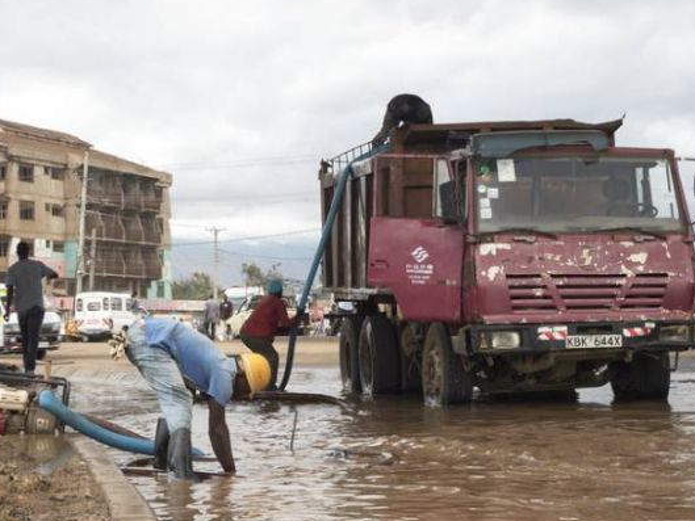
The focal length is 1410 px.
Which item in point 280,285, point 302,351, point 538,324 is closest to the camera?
point 538,324

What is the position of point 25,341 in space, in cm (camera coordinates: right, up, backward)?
(-390, -99, -1692)

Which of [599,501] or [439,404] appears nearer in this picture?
[599,501]

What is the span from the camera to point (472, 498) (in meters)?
8.54

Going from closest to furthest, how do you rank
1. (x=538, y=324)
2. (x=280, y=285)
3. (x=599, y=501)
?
(x=599, y=501) → (x=538, y=324) → (x=280, y=285)

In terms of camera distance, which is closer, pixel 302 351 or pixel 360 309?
pixel 360 309

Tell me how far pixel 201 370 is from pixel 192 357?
0.35ft

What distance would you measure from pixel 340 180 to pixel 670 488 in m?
9.11

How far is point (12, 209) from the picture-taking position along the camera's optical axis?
78649mm

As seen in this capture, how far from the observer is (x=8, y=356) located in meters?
37.0

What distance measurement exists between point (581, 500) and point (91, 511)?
289 cm

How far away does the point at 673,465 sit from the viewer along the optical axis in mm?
9948

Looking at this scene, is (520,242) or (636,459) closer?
(636,459)

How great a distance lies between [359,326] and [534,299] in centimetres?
452

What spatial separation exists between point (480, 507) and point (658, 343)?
6.15 m

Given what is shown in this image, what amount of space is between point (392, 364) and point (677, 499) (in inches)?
346

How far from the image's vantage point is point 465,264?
13.7 m

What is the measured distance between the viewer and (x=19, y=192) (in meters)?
78.9

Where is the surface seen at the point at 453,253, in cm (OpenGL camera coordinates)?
(105, 7, -1394)

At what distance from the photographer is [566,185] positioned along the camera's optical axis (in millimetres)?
14024

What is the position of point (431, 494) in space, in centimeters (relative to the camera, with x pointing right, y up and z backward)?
(52, -145, -875)

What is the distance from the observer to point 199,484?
923 cm

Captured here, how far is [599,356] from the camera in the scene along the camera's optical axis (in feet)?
45.8
